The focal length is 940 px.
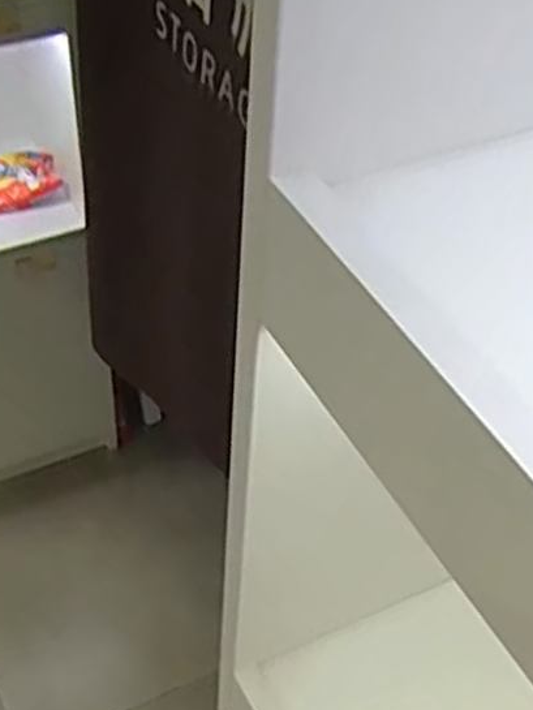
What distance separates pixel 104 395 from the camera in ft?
6.07

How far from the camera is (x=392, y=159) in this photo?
37.8 centimetres

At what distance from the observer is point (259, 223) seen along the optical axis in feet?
1.22

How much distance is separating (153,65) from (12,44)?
0.721ft

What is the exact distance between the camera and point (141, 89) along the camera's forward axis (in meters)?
1.27

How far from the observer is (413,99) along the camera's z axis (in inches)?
14.59

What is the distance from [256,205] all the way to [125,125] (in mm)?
982

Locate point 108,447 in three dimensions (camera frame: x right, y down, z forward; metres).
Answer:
(-0.323, 0.190, 1.900)

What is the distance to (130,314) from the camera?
64.94 inches

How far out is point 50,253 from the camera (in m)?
1.57

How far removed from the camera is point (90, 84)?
1.21 meters

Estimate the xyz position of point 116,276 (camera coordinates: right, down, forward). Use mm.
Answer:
(-243, -123, 1539)

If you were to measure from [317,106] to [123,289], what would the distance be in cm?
127.2

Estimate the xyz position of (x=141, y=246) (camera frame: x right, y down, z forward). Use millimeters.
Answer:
(-199, -168, 1517)

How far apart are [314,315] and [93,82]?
0.94m

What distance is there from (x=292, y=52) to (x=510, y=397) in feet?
0.60

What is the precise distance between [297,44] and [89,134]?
3.328ft

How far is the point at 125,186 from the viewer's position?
139.0cm
